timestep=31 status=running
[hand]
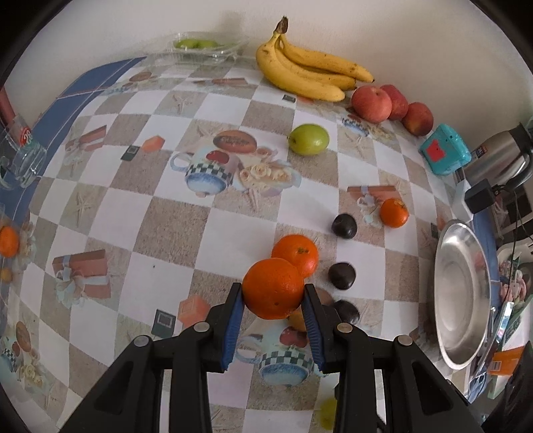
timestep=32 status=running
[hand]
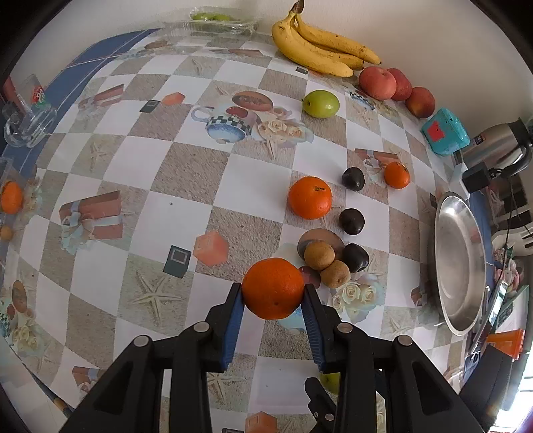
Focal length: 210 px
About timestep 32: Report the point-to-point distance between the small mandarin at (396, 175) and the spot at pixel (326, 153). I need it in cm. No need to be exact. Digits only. 9
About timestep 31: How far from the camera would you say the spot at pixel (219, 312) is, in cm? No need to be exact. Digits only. 8
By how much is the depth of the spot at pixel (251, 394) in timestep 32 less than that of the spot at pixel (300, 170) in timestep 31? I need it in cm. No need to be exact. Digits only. 10
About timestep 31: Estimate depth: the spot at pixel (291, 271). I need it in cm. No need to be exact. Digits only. 11
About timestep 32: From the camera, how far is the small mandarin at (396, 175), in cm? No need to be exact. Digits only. 22
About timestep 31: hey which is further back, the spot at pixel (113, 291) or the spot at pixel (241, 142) spot at pixel (241, 142)
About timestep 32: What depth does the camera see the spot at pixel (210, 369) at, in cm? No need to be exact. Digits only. 6
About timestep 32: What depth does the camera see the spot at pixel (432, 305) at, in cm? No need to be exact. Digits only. 20
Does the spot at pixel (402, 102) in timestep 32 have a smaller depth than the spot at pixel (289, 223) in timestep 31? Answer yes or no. no
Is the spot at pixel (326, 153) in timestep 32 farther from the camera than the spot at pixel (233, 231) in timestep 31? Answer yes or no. yes
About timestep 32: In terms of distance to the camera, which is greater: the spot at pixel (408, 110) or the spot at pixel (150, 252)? spot at pixel (408, 110)
